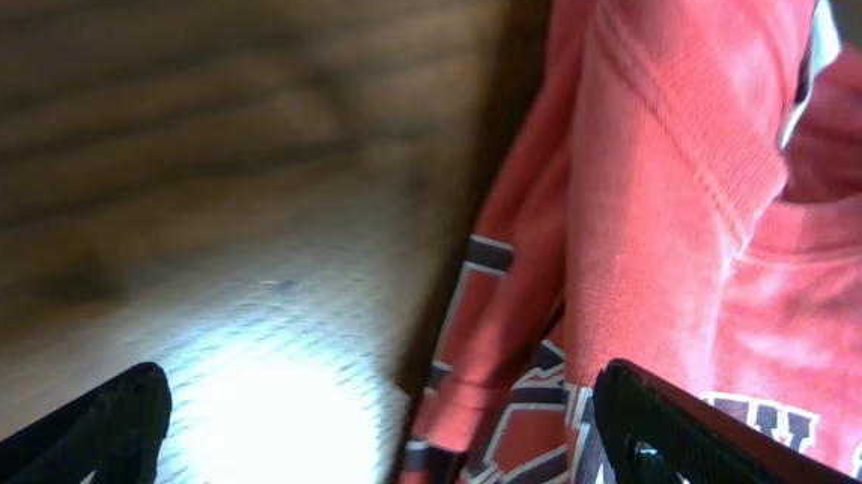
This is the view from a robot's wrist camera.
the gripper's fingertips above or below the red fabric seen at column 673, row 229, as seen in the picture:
below
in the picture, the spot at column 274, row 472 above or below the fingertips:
below
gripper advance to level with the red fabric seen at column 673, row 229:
38 millimeters
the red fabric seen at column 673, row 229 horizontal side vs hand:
right
